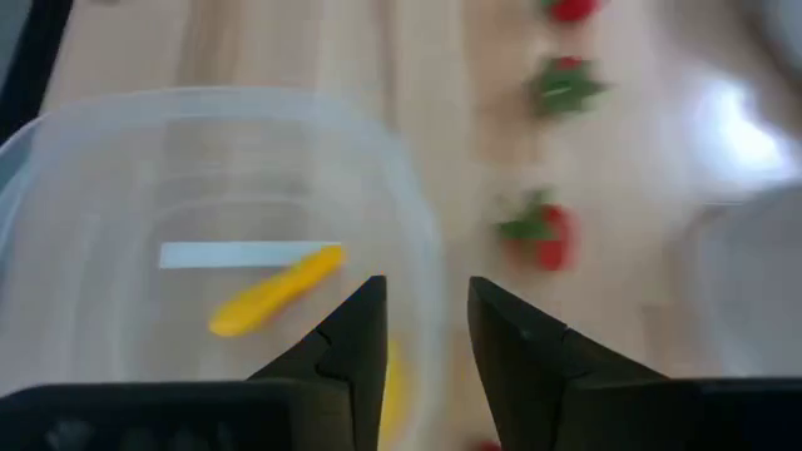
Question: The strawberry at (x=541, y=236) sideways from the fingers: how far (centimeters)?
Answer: 5.6 centimeters right.

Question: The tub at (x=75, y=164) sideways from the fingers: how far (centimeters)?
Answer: 16.8 centimeters left.

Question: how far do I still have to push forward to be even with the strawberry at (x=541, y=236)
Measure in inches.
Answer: 3.3 inches.

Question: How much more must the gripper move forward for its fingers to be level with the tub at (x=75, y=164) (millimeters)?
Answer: 99 millimeters.

